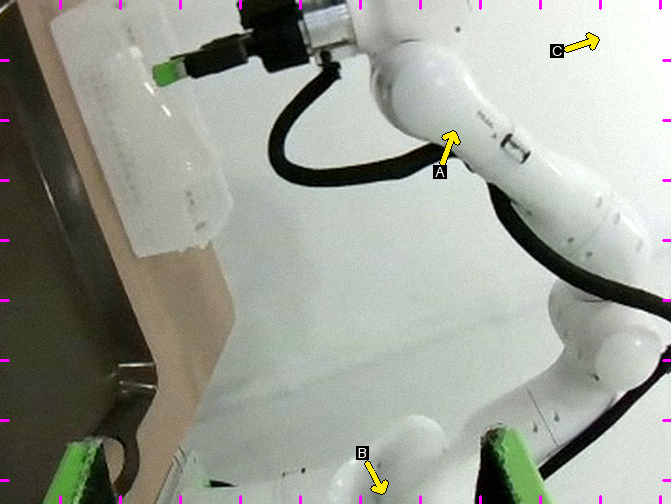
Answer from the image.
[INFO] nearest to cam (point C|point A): point A
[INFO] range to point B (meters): 0.91
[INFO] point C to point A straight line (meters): 0.91
